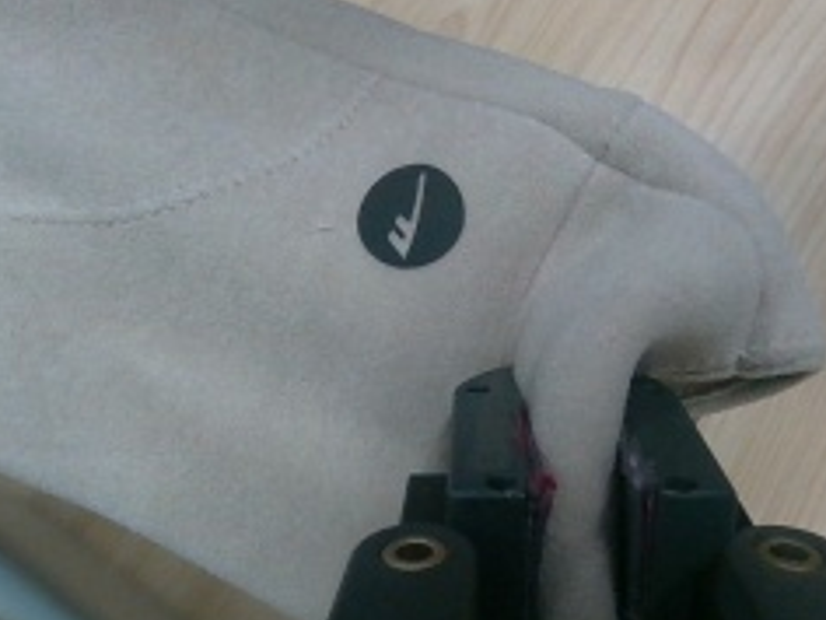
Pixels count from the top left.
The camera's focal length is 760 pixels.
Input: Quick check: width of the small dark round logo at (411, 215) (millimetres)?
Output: 21
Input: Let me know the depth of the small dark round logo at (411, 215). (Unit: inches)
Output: 5.7
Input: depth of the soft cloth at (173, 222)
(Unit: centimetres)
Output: 15.0
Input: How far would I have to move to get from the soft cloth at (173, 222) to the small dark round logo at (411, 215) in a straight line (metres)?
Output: 0.048
